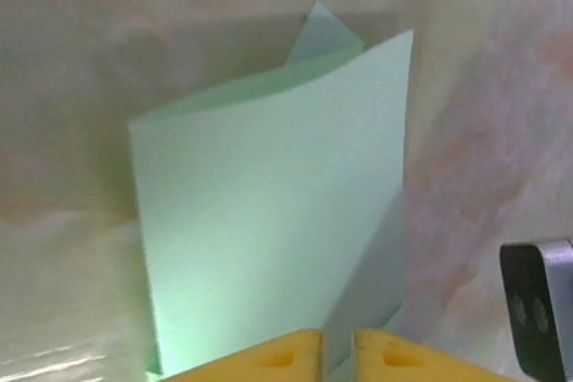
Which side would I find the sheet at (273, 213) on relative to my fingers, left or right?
left
